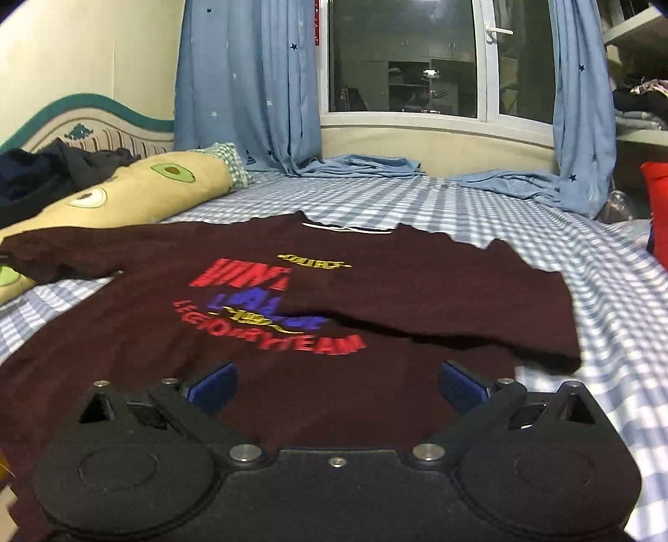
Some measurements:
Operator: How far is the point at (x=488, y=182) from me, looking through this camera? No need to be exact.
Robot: 113 cm
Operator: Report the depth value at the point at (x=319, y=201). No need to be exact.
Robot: 82 cm
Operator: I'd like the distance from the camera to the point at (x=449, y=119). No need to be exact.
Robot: 122 cm
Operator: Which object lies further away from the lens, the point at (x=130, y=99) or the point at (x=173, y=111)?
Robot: The point at (x=173, y=111)
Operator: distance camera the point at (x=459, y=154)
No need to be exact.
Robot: 127 cm
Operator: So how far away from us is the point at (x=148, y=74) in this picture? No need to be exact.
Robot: 120 cm
